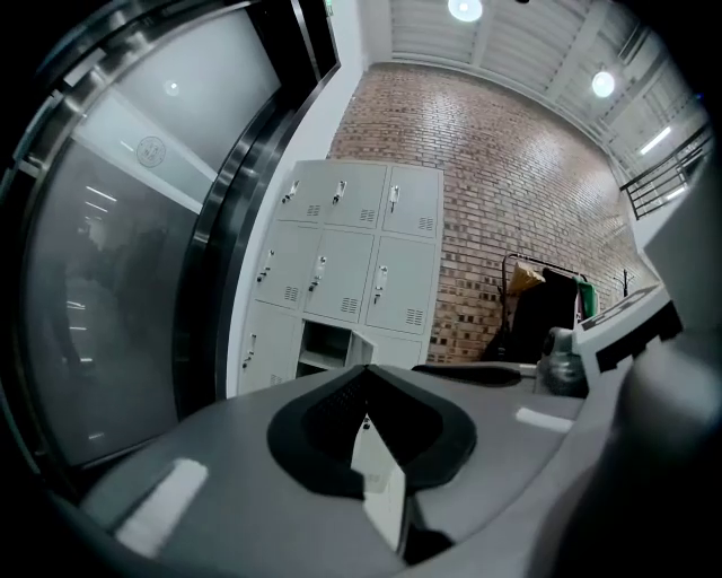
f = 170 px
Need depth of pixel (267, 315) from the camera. 0.777 metres
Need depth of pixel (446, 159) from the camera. 1.278 metres
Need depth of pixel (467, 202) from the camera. 1.203 metres
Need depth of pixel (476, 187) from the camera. 1.217 metres
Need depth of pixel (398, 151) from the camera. 1.327 metres
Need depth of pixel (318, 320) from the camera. 0.752 metres
